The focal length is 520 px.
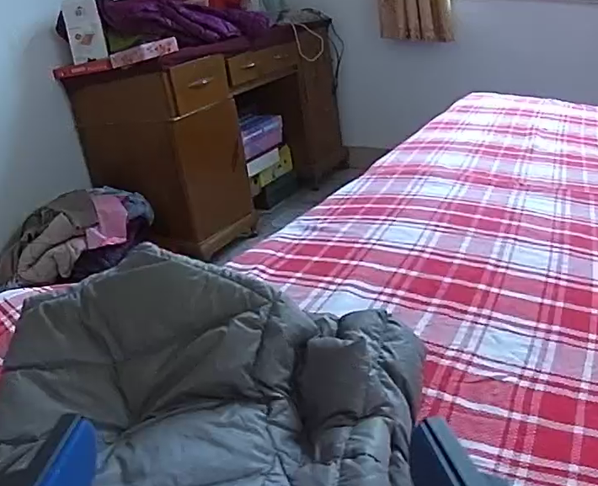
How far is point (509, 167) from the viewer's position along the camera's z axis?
828mm

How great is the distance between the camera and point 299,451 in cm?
25.8

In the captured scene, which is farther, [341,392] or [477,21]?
[477,21]

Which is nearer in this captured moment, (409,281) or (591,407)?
(591,407)

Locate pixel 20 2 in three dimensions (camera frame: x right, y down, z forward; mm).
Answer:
(-971, -897, 1529)

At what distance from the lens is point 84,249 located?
1572 mm

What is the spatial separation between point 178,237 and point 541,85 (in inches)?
63.28

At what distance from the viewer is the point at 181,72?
156.2 cm

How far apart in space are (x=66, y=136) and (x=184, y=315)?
1764 millimetres

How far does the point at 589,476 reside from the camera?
29.0cm

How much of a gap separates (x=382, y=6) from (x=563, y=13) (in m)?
0.78

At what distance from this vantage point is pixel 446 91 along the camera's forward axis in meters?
2.20

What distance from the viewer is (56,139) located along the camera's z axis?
1.77m

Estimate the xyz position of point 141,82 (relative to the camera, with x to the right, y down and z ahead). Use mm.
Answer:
(-495, -526, 1565)

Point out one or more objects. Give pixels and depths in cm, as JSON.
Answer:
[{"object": "wooden desk", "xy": [178, 136], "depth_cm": 160.8}]

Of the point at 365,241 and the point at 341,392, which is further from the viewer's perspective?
the point at 365,241

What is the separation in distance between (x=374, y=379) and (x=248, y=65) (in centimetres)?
174.4

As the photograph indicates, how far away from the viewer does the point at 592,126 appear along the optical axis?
1.05 m
